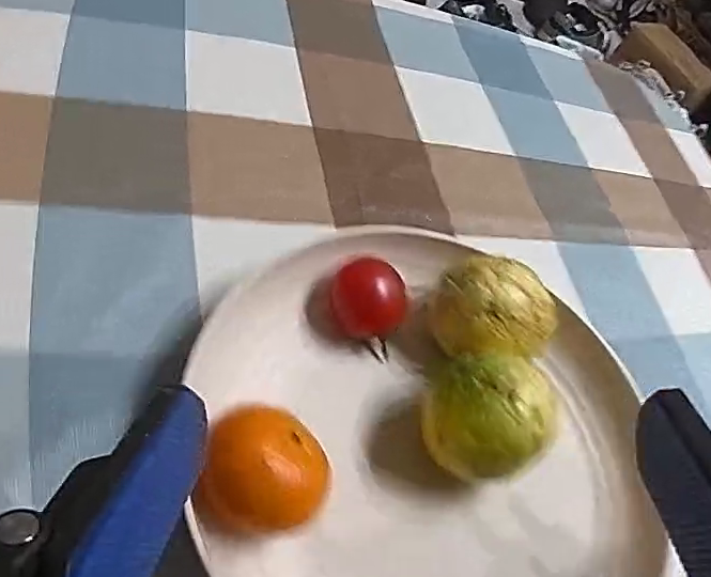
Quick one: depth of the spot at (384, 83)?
376 mm from the camera.

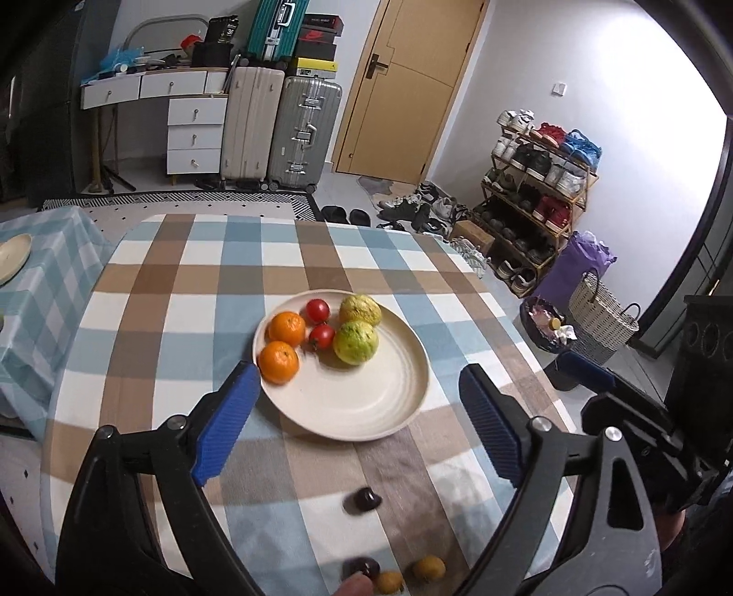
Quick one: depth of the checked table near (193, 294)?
330 mm from the camera.

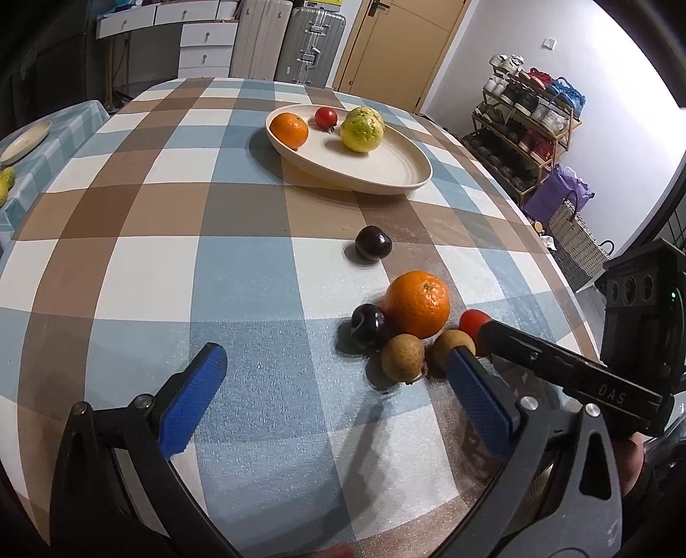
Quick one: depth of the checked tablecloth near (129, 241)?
143 mm from the camera.

